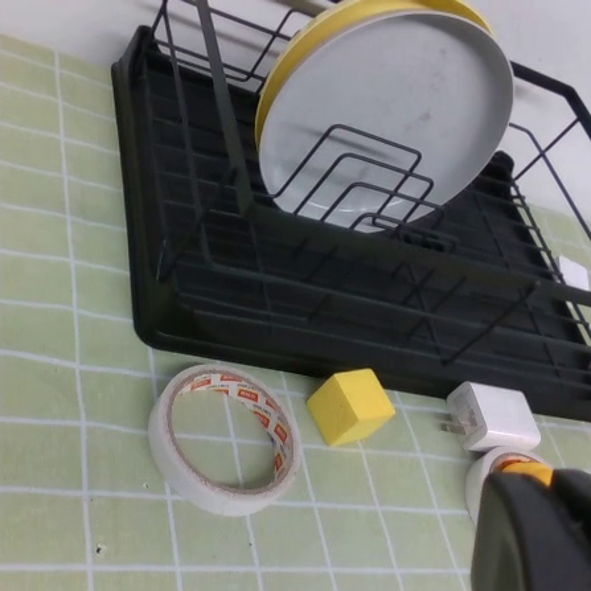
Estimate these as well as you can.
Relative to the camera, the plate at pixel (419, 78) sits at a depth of 23.5 inches.
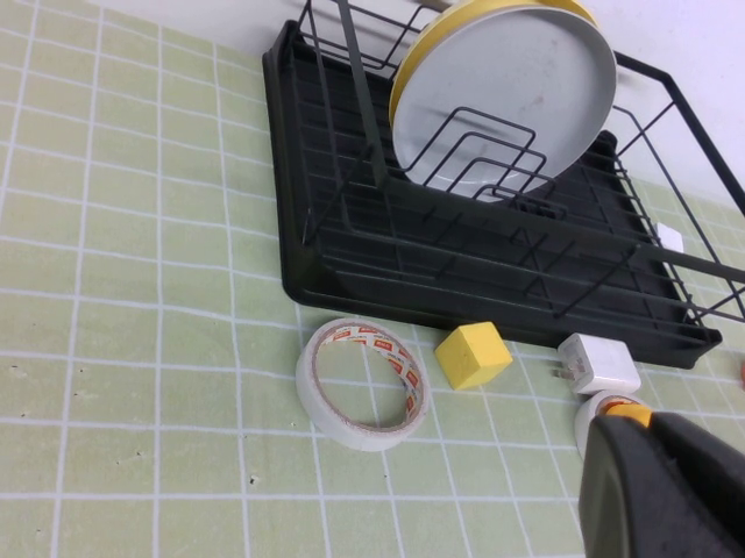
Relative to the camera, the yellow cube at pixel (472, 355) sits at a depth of 20.2 inches.
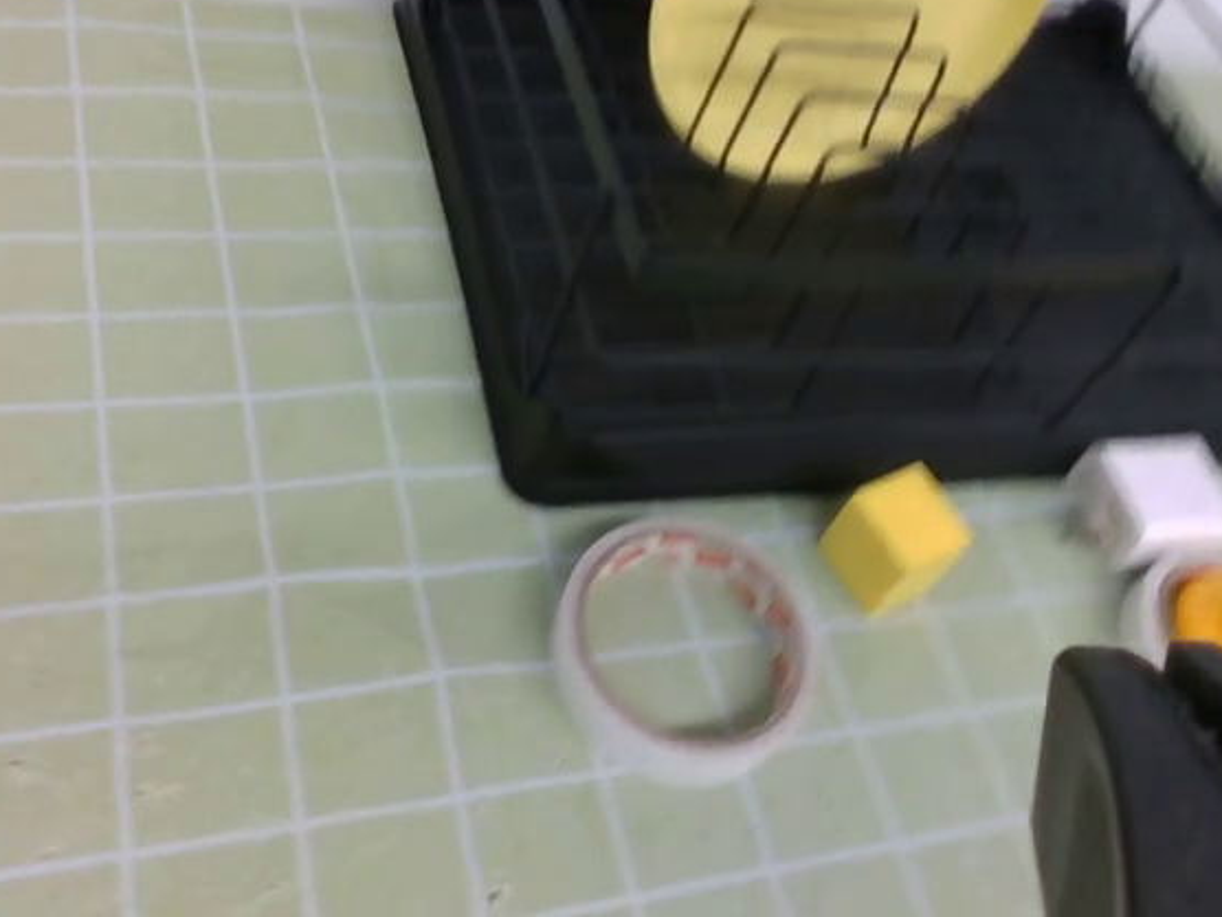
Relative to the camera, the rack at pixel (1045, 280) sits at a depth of 18.4 inches.
